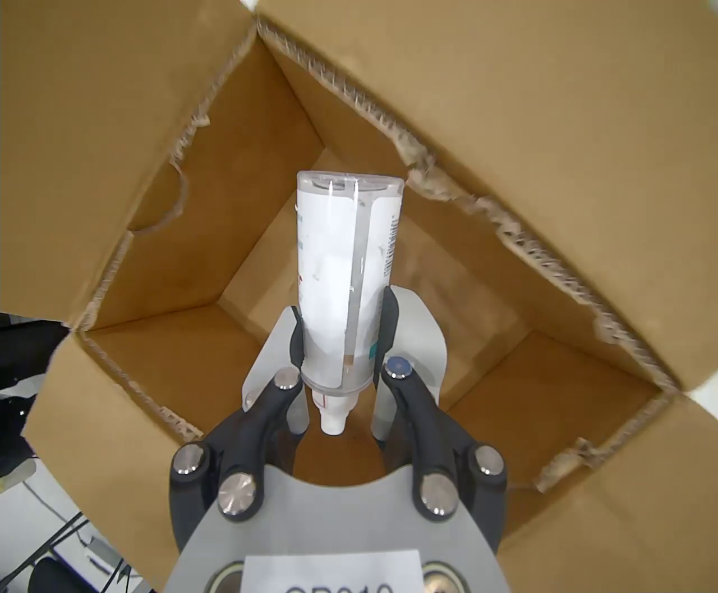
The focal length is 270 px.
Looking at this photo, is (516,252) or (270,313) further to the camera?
(270,313)

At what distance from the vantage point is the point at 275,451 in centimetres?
7.4

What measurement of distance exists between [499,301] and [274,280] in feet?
0.81

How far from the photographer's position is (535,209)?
126mm

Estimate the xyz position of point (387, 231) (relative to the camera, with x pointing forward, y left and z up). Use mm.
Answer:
(93, -12, 21)

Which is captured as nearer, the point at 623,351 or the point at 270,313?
the point at 623,351

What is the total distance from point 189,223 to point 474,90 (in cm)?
19.7

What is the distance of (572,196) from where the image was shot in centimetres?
12.1

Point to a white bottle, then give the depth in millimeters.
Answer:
[337,242], 88 millimeters

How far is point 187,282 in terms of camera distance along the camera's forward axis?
24.5cm

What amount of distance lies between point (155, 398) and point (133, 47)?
20.3 centimetres

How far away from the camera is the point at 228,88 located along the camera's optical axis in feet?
0.47

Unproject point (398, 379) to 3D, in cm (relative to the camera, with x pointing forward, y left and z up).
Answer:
(8.1, -1.3, -2.5)

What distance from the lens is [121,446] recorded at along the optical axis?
17.6 cm

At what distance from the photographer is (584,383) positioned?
190 mm

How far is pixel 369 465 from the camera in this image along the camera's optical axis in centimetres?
28.0

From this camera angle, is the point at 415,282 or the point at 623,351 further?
the point at 415,282

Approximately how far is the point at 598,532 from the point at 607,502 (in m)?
0.02
